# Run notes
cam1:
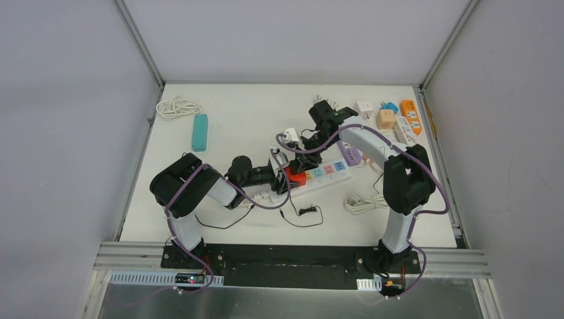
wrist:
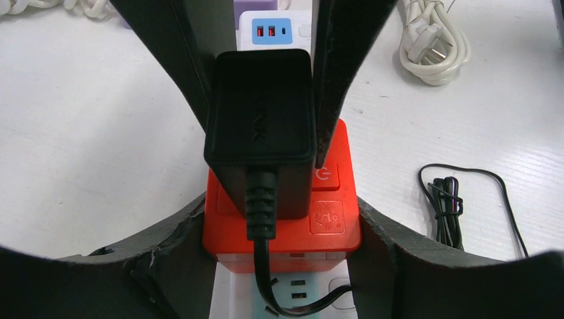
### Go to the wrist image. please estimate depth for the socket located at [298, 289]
About 6.3 in.

